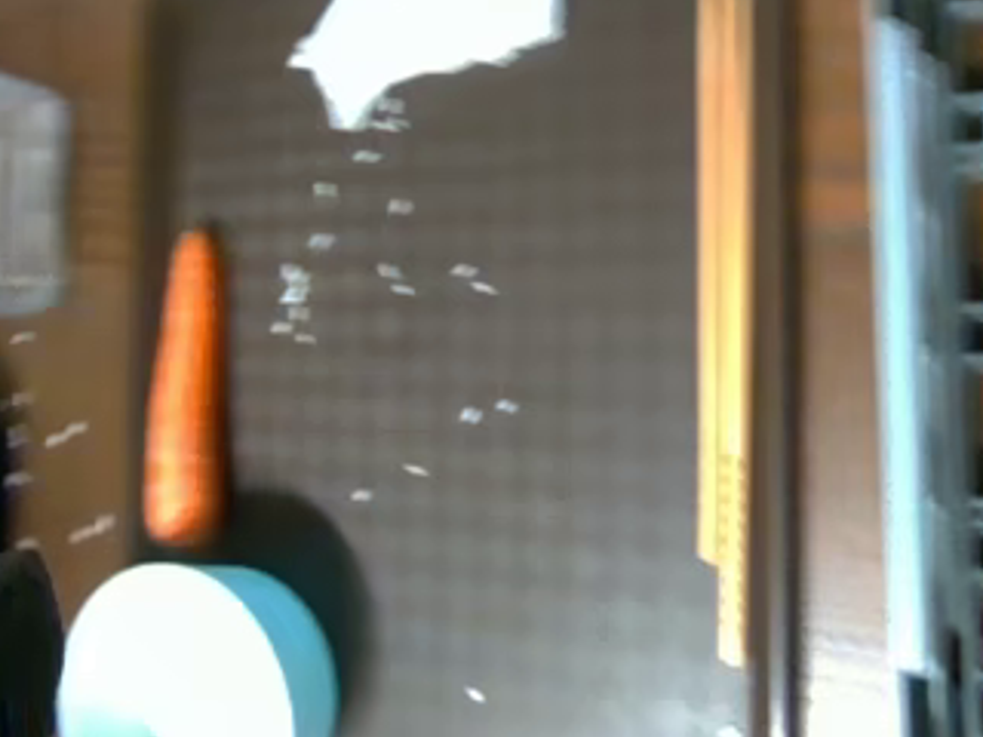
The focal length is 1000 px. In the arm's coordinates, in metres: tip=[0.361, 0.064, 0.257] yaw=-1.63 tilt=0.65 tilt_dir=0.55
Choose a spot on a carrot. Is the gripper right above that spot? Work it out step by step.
Carrot: pixel (188, 382)
Where the gripper would land: (890, 436)
Gap right in the image ~ -0.289 m
Gap up in the image ~ 0.013 m
Image right, in the arm's axes = (cos(yaw), sin(yaw)) = (cos(-1.63), sin(-1.63)) = (-0.059, -0.998)
Image up, in the arm's axes = (-sin(yaw), cos(yaw)) = (0.998, -0.059)
Move = gap right * image right + gap up * image up = -0.289 * (-0.059, -0.998) + 0.013 * (0.998, -0.059) = (0.030, 0.288) m
New position = tip + move = (0.361, 0.064) + (0.030, 0.288) = (0.391, 0.352) m
Length of the move = sqrt(0.030**2 + 0.288**2) = 0.290 m
Lined up (within 0.02 m)? 0.290 >= 0.02, so no
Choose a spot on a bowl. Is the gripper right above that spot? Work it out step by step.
Bowl: pixel (201, 689)
Where the gripper would land: (890, 436)
Gap right in the image ~ -0.281 m
Gap up in the image ~ -0.117 m
Image right, in the arm's axes = (cos(yaw), sin(yaw)) = (cos(-1.63), sin(-1.63)) = (-0.059, -0.998)
Image up, in the arm's axes = (-sin(yaw), cos(yaw)) = (0.998, -0.059)
Move = gap right * image right + gap up * image up = -0.281 * (-0.059, -0.998) + (-0.117) * (0.998, -0.059) = (-0.100, 0.287) m
New position = tip + move = (0.361, 0.064) + (-0.100, 0.287) = (0.261, 0.351) m
Length of the move = sqrt((-0.100)**2 + 0.287**2) = 0.304 m
Lined up (within 0.02 m)? 0.304 >= 0.02, so no
